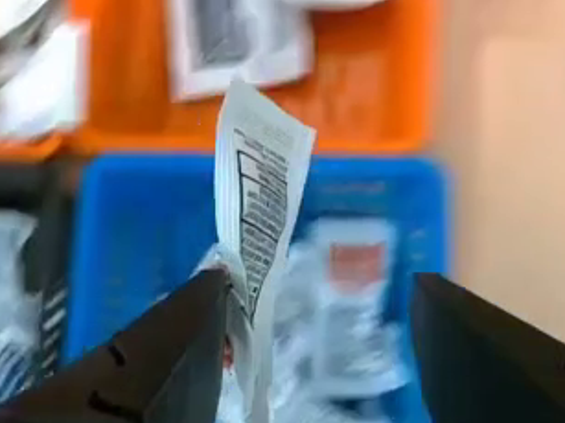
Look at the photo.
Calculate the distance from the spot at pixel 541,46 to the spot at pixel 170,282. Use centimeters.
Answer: approximately 16.6 centimeters
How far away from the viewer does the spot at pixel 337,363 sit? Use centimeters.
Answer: approximately 20.4 centimeters
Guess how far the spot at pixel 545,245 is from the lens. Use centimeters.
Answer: approximately 21.5 centimeters
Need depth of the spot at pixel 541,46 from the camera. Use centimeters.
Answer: approximately 22.2 centimeters
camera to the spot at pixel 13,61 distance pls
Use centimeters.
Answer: approximately 25.3 centimeters
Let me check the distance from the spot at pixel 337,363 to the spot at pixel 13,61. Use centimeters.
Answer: approximately 18.5 centimeters
